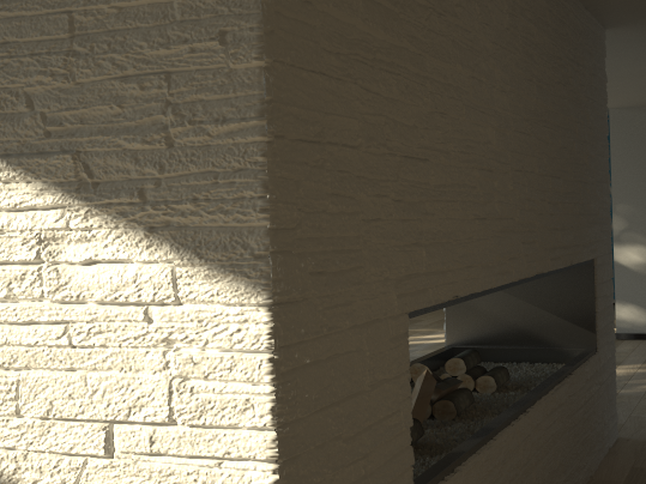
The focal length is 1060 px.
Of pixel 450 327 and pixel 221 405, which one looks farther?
pixel 450 327

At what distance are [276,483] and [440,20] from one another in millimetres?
1289

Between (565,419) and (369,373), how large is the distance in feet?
6.67

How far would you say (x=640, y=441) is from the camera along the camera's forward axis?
4980 millimetres

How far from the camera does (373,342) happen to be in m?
2.04

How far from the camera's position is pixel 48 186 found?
1.80 meters

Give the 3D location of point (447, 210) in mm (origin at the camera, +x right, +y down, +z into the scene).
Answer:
(297, -76, 2527)

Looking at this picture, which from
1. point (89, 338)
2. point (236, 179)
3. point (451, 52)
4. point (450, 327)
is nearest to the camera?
point (236, 179)

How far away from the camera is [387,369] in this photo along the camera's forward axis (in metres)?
2.10

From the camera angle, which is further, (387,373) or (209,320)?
(387,373)

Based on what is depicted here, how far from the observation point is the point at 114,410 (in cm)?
176

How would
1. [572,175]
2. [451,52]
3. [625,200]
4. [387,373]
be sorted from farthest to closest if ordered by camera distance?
[625,200] > [572,175] > [451,52] > [387,373]

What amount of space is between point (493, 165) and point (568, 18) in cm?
143

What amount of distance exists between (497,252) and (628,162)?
20.7 feet

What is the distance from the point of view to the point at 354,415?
6.34 ft

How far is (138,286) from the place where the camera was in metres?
1.73

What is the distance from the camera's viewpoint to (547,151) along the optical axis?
12.0 ft

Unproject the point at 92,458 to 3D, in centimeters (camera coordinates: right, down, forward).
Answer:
(-39, 36, 179)

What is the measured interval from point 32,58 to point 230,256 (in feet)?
1.64

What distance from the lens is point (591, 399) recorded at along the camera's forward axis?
14.4 feet

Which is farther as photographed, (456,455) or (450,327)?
(450,327)

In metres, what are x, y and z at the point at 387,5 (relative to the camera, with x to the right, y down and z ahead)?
(0.13, -0.49, 2.17)

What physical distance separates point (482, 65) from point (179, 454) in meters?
1.55
